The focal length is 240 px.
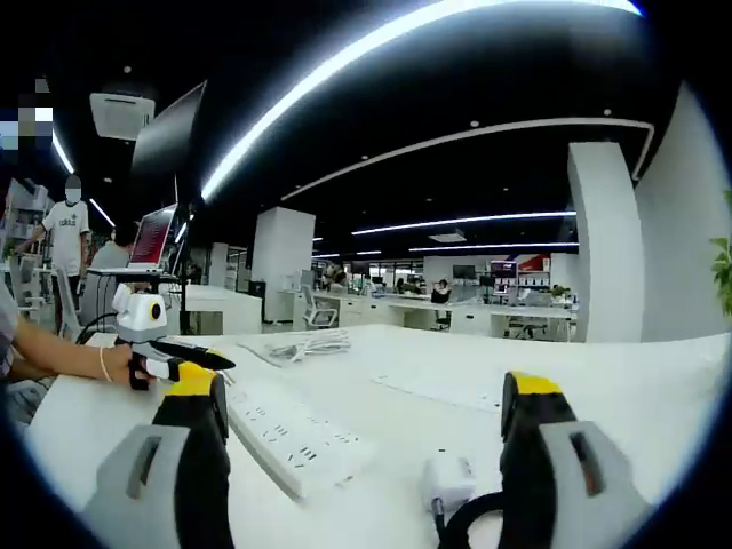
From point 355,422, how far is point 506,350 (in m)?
0.57

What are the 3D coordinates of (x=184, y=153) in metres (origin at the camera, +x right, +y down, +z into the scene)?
(-0.590, -0.392, 0.551)

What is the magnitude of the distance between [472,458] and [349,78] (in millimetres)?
2611

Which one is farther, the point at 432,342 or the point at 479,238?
the point at 479,238

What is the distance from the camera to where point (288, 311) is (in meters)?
4.30

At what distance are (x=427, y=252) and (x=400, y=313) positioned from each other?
2.43 m

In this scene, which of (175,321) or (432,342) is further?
(175,321)

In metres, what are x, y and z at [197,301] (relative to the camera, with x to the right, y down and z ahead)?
(-1.436, 0.233, 1.696)

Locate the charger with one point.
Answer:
[448, 483]

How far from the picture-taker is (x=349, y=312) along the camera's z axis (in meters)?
3.12

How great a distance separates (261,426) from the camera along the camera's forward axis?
205 mm

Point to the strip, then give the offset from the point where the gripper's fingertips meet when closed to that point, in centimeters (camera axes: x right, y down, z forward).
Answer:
(289,434), offset (-8.8, 10.6, 6.9)

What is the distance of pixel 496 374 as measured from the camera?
439mm

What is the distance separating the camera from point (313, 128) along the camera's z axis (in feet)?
8.33

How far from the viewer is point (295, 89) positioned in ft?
5.55

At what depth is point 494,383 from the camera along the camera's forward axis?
39.0cm

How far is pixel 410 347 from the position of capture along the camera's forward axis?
2.354ft

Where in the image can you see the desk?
(641, 388)

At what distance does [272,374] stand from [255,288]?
4.25 metres
